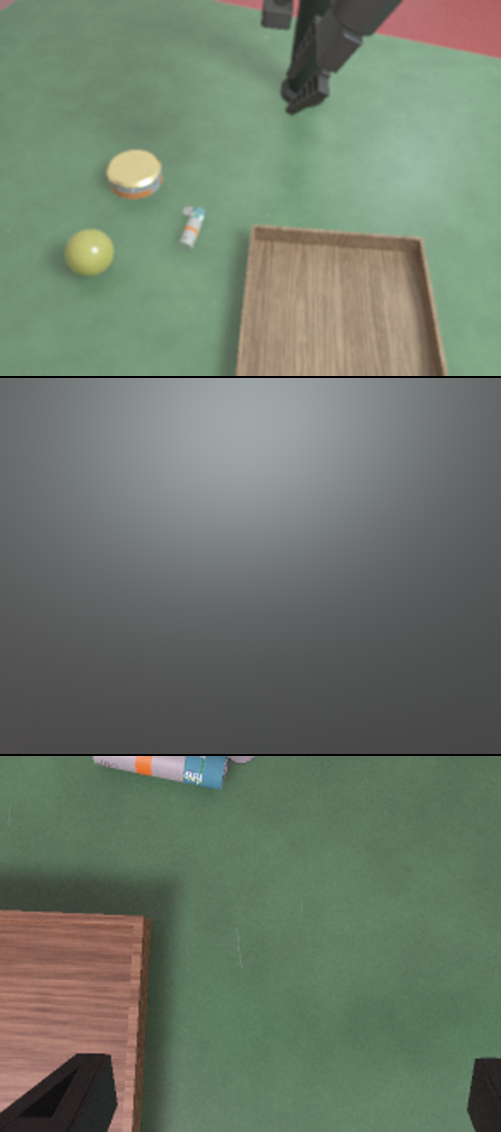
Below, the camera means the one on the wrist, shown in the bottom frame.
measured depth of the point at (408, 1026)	13 inches.
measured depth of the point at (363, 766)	13 inches.
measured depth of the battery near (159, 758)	12 inches.
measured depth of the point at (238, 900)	13 inches.
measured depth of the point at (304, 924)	13 inches.
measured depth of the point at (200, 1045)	13 inches.
